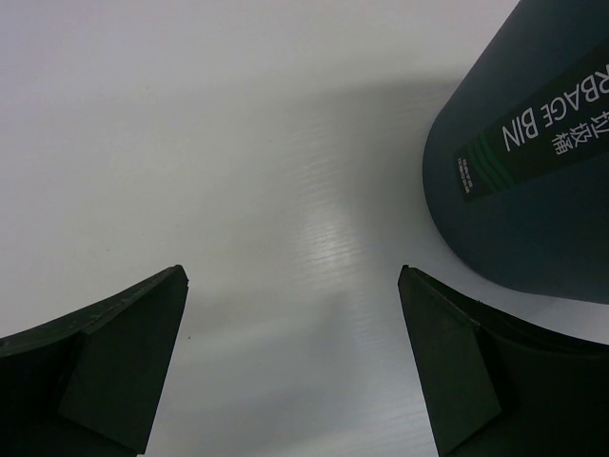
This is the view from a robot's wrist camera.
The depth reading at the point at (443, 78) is 26.4 centimetres.
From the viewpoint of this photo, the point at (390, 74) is 26.2 centimetres away.
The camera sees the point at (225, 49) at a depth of 25.9 centimetres.
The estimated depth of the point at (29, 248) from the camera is 23.3 centimetres.
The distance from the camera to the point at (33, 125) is 24.5 centimetres.
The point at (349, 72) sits 26.1 centimetres from the camera.
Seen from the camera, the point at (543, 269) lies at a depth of 16.5 centimetres.
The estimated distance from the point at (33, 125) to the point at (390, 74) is 24.4 centimetres.
